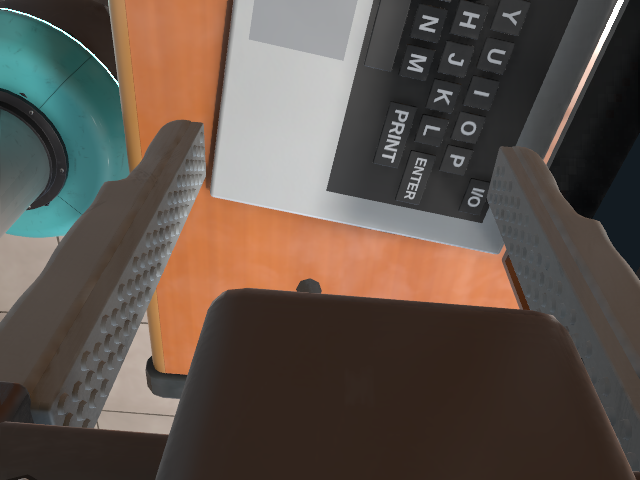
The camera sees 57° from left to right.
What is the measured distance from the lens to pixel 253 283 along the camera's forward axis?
532mm

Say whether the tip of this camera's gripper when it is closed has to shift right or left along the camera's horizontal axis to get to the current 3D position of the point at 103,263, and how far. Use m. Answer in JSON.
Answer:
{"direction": "left", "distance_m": 0.047}

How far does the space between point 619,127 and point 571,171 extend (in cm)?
5.2

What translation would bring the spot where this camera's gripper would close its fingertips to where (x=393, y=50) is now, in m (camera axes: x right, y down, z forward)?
(0.041, -0.106, 0.232)

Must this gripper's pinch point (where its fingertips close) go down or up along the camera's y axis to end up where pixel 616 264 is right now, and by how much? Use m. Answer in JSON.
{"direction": "down", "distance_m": 0.027}

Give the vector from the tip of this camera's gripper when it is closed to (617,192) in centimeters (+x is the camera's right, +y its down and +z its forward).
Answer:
(16.1, -0.5, 16.8)

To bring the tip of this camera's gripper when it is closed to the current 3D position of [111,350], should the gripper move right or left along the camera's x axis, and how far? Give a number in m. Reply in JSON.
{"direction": "left", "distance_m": 0.044}

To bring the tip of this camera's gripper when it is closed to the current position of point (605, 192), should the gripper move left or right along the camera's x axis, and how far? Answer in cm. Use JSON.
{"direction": "right", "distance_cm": 16.0}

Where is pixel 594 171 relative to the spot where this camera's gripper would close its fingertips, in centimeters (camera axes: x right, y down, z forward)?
(16.1, -2.0, 19.8)

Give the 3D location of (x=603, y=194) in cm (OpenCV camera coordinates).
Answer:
(16.8, -2.7, 35.0)

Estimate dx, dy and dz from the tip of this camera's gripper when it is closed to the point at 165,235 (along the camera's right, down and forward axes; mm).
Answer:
(-42, 21, -36)

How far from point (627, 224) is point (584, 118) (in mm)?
102

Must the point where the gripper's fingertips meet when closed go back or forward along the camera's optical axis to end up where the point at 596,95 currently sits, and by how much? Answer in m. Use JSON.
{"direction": "forward", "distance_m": 0.215}

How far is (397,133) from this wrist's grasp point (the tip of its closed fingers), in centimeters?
27.5

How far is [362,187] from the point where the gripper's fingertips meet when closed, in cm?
29.5

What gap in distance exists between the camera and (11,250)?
56.88 inches

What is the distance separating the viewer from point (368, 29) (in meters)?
0.394

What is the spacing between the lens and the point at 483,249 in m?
0.487

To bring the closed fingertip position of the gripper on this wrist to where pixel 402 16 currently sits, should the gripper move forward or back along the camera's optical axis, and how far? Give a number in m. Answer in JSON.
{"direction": "forward", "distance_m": 0.220}

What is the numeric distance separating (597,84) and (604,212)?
9.4cm
